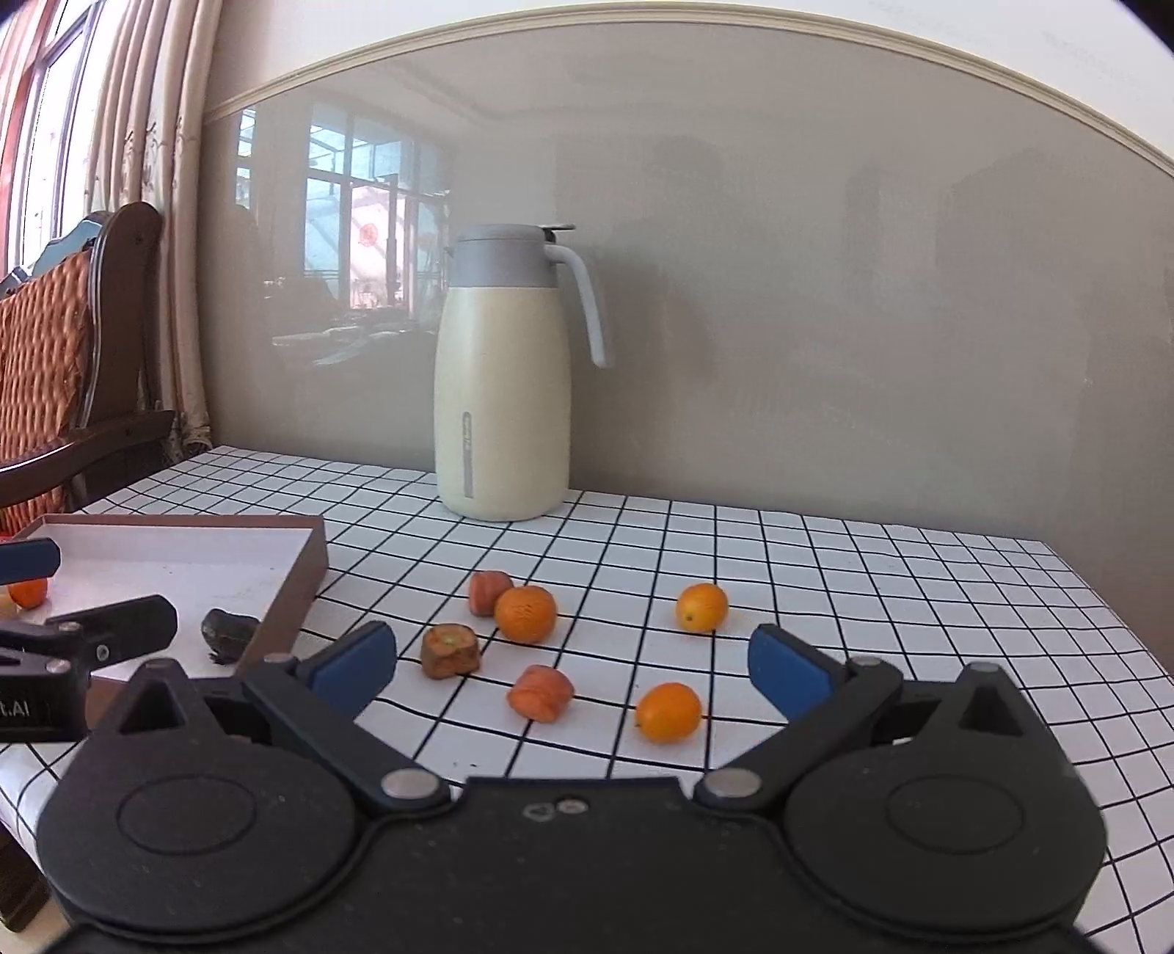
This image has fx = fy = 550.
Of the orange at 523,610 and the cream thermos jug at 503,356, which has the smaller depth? The orange
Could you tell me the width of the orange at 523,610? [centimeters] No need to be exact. 4 cm
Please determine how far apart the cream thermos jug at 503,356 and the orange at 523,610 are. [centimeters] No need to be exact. 23 cm
